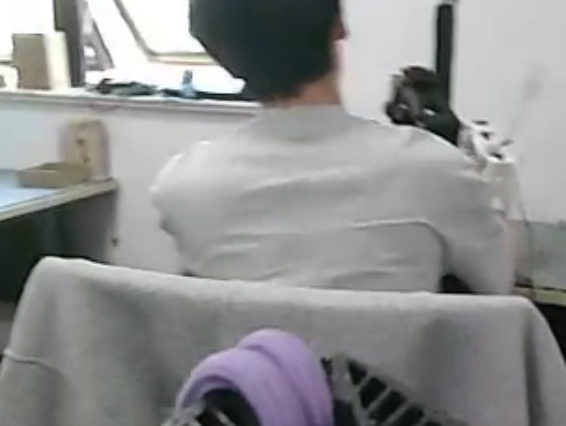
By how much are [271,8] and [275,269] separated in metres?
0.29

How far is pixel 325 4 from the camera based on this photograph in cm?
96.5

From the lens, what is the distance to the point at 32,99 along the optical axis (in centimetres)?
271.5

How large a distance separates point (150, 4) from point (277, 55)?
1727 millimetres

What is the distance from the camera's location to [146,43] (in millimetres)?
2603

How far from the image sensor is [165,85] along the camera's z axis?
2.60 m

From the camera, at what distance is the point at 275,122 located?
97.2 centimetres

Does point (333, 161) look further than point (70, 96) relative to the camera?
No

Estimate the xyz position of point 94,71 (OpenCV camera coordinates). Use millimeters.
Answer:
(-581, -437, 2692)

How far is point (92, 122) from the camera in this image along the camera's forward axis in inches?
103.92

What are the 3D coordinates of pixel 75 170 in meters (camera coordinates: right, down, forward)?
(-0.629, -0.128, 2.648)

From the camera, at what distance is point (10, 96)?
2.74 metres

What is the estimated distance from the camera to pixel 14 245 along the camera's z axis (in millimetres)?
2511

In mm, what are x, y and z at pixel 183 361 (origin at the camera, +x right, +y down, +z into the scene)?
(-83, 126, 725)

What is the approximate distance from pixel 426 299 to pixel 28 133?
7.499ft

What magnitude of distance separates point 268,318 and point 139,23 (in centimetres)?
206.1

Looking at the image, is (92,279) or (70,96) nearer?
(92,279)

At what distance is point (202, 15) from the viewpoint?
3.196 feet

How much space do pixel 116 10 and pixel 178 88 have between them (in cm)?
30.4

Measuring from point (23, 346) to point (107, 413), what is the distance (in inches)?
3.62

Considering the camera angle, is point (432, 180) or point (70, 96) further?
point (70, 96)
